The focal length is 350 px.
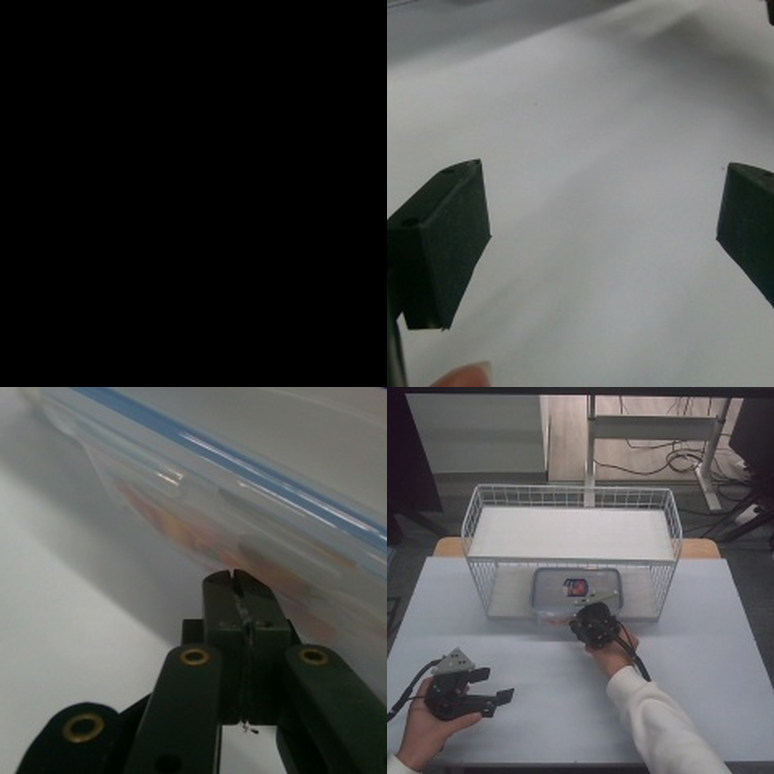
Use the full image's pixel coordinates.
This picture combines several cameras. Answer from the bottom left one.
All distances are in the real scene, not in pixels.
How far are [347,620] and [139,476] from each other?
4.68 inches

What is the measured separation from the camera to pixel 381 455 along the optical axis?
208 millimetres

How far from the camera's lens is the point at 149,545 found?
0.544 ft

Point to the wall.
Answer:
(313, 532)

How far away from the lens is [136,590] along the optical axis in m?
0.156

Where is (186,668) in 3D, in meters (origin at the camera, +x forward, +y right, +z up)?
(0.069, -0.001, -0.017)

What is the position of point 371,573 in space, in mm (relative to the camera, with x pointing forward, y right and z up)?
(136, 70, 3)

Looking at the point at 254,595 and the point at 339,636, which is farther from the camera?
the point at 339,636

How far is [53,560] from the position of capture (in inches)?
6.57

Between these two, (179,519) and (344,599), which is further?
(179,519)

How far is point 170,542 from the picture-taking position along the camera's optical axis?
0.545ft

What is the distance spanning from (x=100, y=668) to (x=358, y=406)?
220 millimetres

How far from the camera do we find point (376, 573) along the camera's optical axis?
13.6 centimetres

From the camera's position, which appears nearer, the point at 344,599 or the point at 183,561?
the point at 344,599

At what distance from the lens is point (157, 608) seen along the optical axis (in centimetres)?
15.1

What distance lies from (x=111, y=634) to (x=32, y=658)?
3.4cm

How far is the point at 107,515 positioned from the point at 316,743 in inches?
5.82

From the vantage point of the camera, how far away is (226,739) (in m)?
0.126
